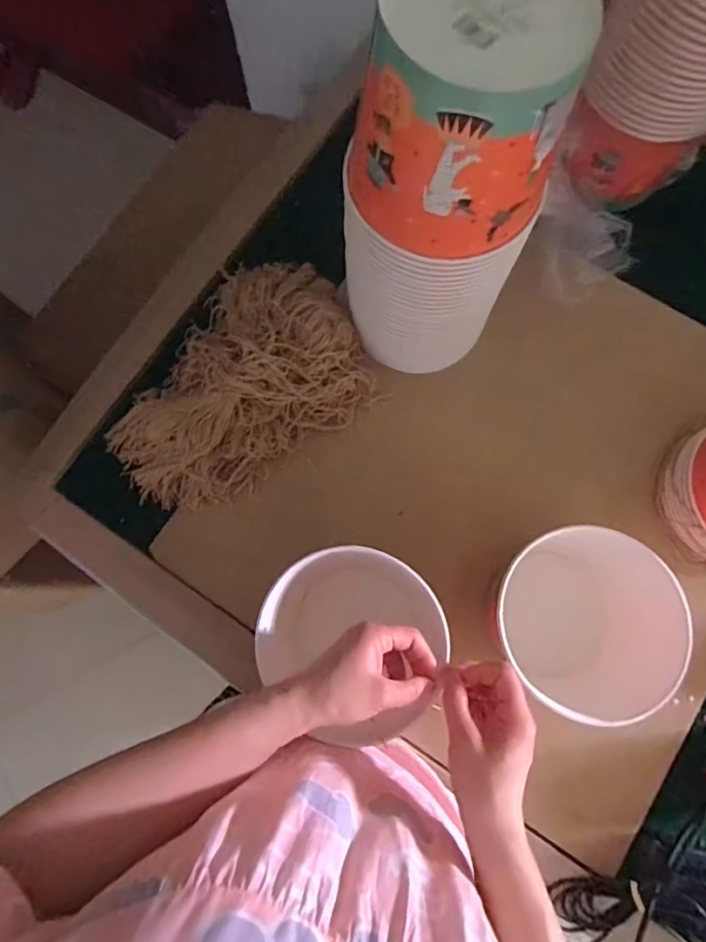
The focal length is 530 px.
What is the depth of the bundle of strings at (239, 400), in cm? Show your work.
Edge pixels: (106, 449), (342, 295)
Real size ≈ 32.7 cm
Size in the image = sqrt((342 - 106)^2 + (449 - 295)^2) = 282 px
Distance from the camera = focal length * real size / size in the image = 530 * 32.7 / 282 = 61.5 cm
